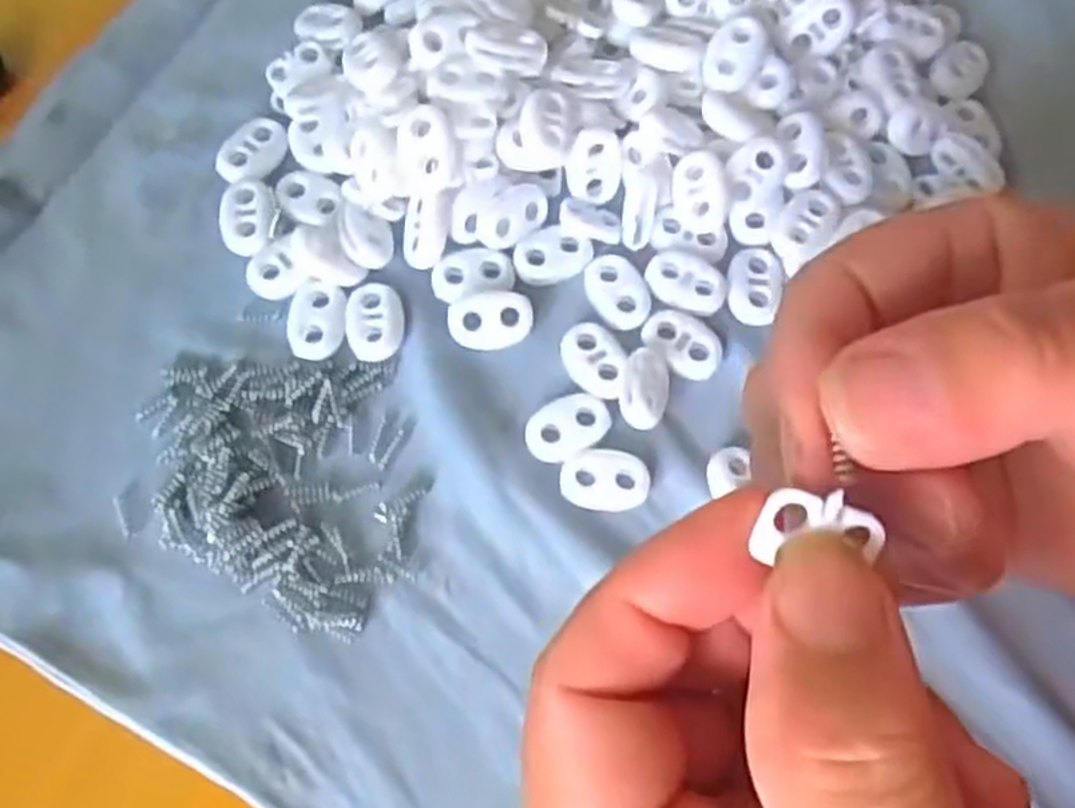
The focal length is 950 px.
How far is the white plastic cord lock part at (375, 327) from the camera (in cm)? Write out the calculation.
Edges: (375, 283), (375, 362)
Real span ≈ 2.1 cm
Span in pixels = 362 - 283 = 79 px
Depth = focal length × real span / span in pixels = 950 × 2.1 / 79 = 25.3 cm
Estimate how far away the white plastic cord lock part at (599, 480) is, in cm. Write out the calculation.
Edges: (559, 480), (650, 480)
Real span ≈ 2.3 cm
Span in pixels = 650 - 559 = 91 px
Depth = focal length × real span / span in pixels = 950 × 2.3 / 91 = 24.0 cm
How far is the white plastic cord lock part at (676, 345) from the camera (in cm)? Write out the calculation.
Edges: (652, 314), (714, 373)
Real span ≈ 2.3 cm
Span in pixels = √((714 - 652)² + (373 - 314)²) = 86 px
Depth = focal length × real span / span in pixels = 950 × 2.3 / 86 = 25.4 cm
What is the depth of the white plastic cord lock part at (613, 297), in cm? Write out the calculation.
Edges: (618, 255), (618, 330)
Real span ≈ 2.0 cm
Span in pixels = 330 - 255 = 75 px
Depth = focal length × real span / span in pixels = 950 × 2.0 / 75 = 25.3 cm
